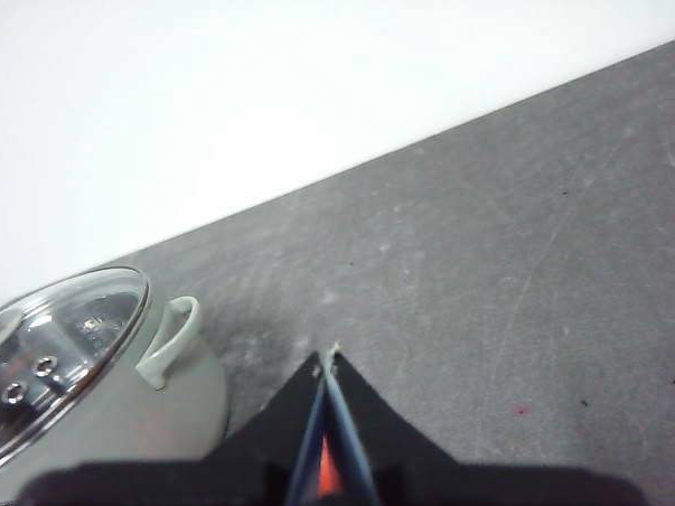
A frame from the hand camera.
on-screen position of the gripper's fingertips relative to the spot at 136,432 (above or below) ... Above.
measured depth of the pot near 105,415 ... 31.3cm.
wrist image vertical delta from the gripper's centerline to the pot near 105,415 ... Down 12.7cm.
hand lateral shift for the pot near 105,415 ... Left 13.5cm.
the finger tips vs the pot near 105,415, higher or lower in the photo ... Higher.
